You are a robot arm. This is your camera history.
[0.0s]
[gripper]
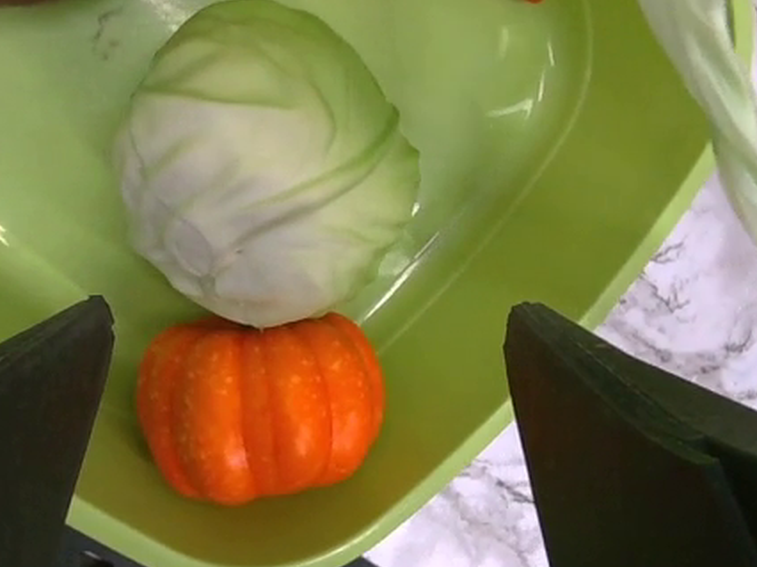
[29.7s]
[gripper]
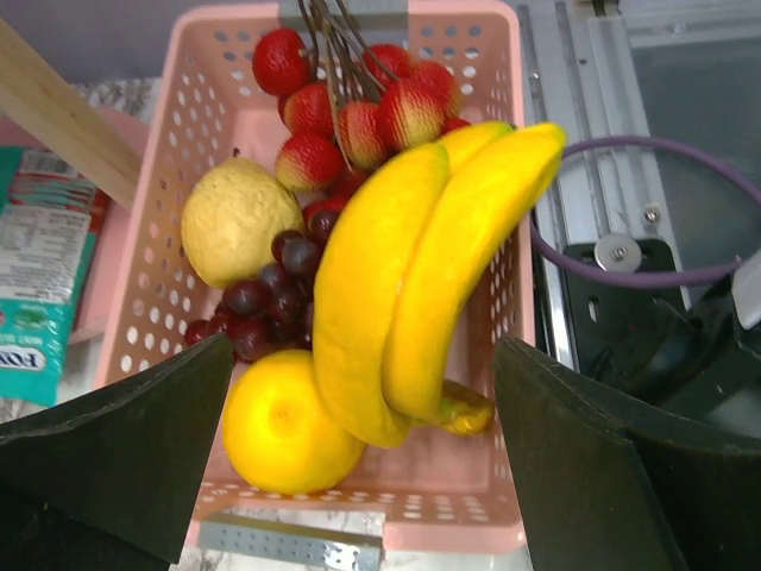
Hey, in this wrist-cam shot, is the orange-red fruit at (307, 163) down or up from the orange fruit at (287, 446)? Up
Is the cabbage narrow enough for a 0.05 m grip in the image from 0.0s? No
